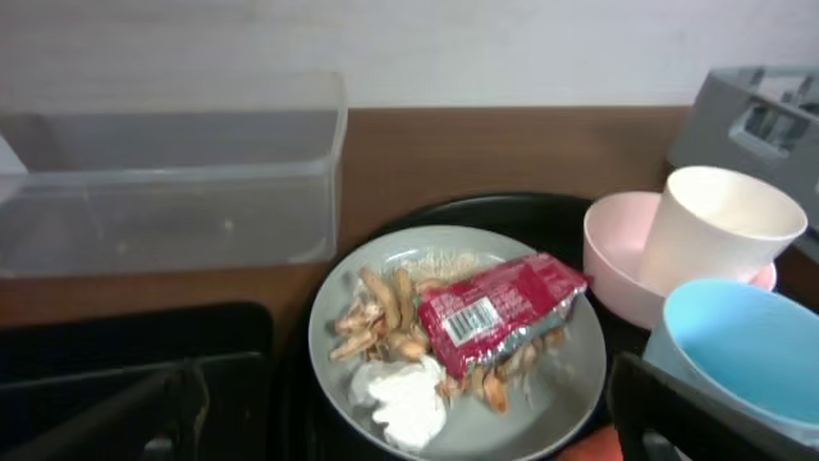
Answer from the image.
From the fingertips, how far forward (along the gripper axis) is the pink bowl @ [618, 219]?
23.1 cm

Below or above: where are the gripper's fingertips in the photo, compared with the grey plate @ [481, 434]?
above

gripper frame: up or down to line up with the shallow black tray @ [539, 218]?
down

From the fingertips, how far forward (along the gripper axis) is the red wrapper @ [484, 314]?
13.0 cm

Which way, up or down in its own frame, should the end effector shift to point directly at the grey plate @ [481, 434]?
down

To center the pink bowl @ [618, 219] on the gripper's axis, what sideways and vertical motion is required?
16.7 cm right; 6.5 cm down

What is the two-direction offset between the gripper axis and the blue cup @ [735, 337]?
17.0 cm right; 7.1 cm down

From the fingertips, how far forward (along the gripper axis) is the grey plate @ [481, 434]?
8.3 cm

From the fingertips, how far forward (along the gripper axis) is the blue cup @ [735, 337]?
9.8 cm

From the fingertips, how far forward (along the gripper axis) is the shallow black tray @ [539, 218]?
27.7 cm

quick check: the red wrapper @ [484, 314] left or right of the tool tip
right

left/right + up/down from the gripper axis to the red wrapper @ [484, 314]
4.5 cm right; 8.1 cm down

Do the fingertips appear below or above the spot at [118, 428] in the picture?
above

